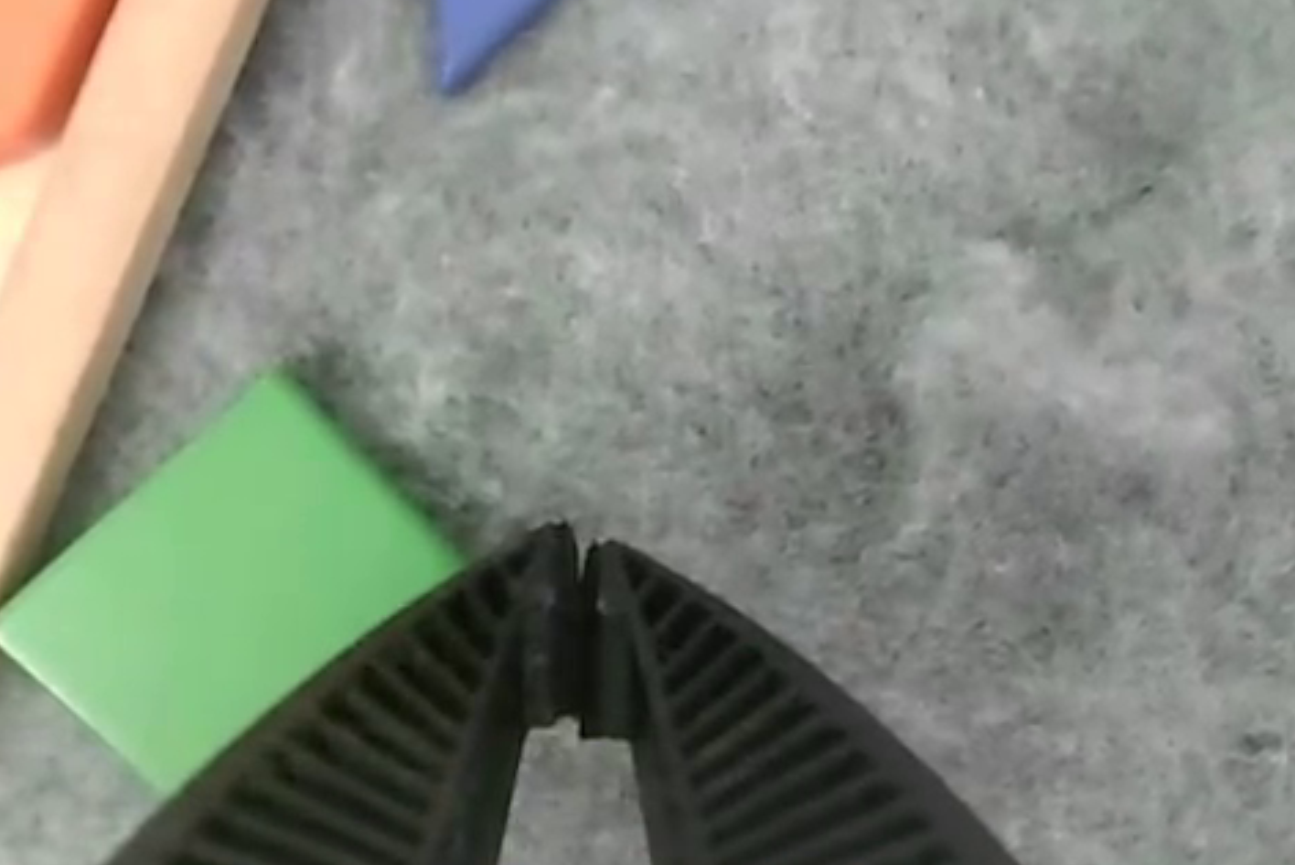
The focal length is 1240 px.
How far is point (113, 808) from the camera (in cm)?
12.7
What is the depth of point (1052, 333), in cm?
13.6
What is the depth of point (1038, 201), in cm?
13.6
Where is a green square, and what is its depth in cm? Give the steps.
Position in the image: (223, 569)
Edges: (82, 717), (372, 462)
Apparent size = √((372 − 82)² + (717 − 462)²) = 386 px
Actual size ≈ 3.5 cm
Distance from the camera = focal length × actual size / apparent size = 1240 × 3.5 / 386 = 11.2 cm
